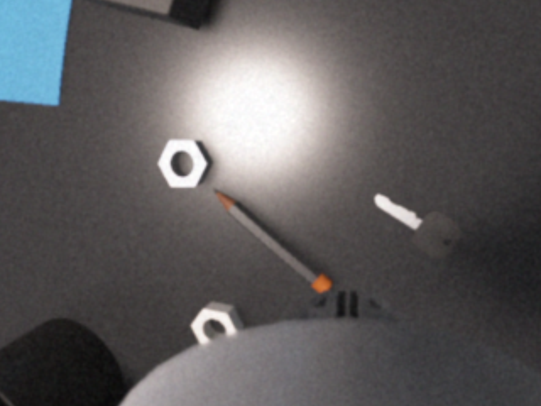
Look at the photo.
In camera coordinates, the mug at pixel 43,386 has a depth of 25 cm.
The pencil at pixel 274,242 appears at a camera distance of 27 cm.
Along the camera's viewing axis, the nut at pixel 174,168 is 28 cm out.
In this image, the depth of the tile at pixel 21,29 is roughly 30 cm.
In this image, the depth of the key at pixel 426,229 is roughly 25 cm.
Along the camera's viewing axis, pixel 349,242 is 27 cm out.
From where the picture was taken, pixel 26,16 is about 29 cm away.
